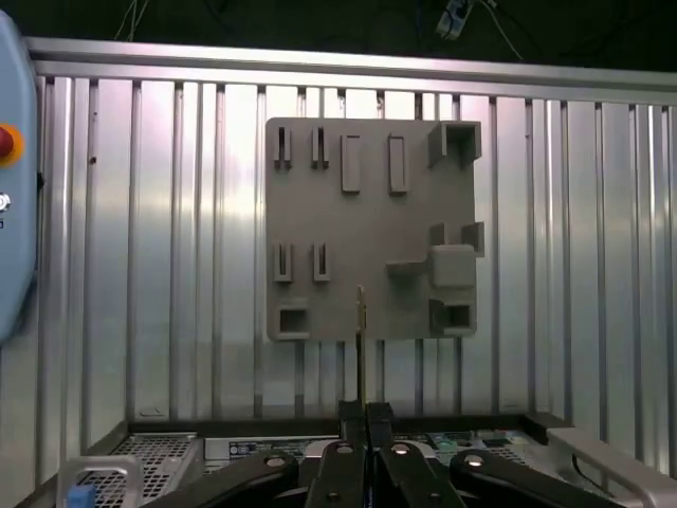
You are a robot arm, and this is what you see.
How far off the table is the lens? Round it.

16 inches

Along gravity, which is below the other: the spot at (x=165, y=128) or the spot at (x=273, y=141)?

The spot at (x=165, y=128)

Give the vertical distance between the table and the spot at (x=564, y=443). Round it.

3 inches

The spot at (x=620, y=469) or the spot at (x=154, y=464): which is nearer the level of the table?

The spot at (x=154, y=464)

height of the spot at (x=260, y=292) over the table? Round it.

0 inches

